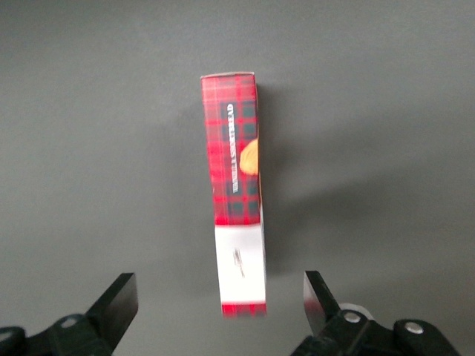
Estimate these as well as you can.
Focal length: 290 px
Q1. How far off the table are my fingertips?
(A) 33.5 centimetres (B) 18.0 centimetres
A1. B

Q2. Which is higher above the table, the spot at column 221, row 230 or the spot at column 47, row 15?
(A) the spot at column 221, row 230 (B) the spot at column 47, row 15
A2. A

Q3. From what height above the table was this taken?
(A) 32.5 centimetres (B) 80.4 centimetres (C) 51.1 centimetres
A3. A

